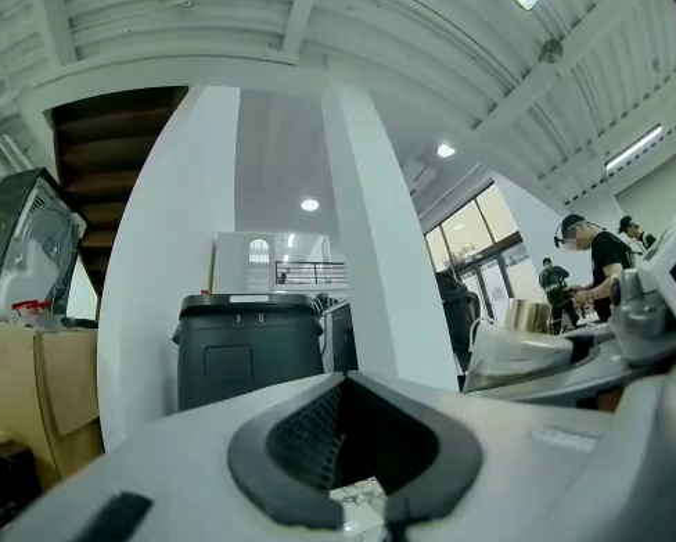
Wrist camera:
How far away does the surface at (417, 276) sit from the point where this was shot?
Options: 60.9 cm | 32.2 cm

60.9 cm

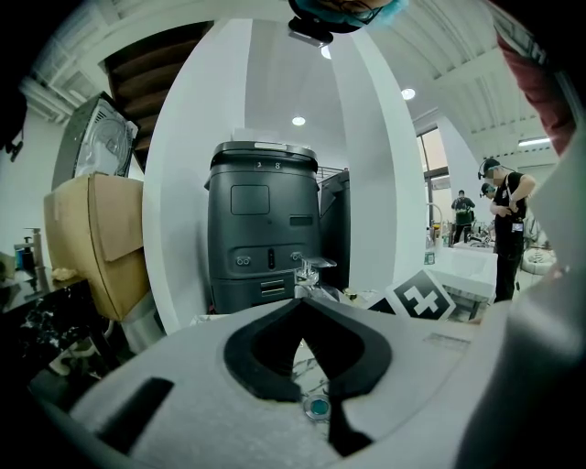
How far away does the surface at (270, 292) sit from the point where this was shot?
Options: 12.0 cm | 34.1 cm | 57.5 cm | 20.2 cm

57.5 cm

